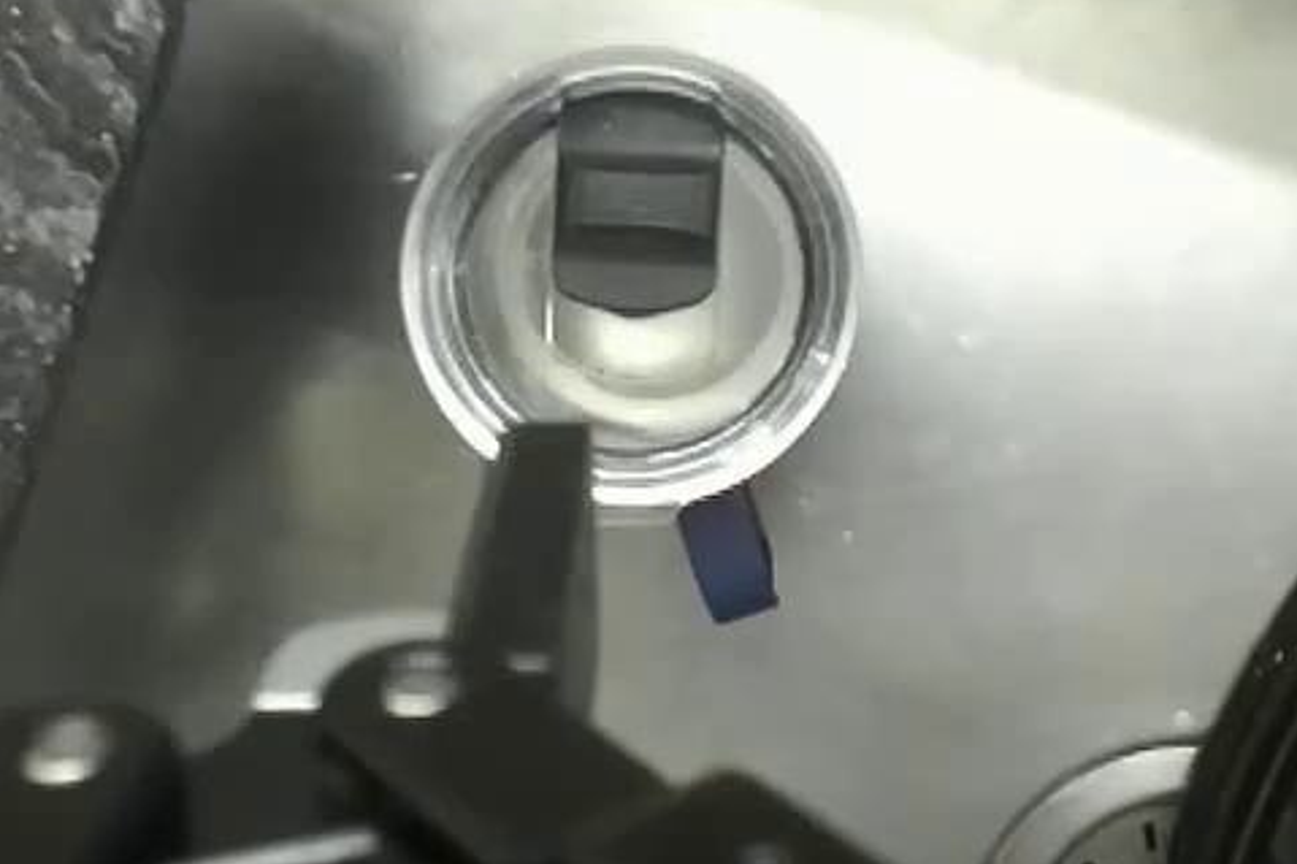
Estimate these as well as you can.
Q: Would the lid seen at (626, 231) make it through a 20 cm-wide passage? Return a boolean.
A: true
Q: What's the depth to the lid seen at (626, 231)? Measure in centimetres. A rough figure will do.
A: 38 cm
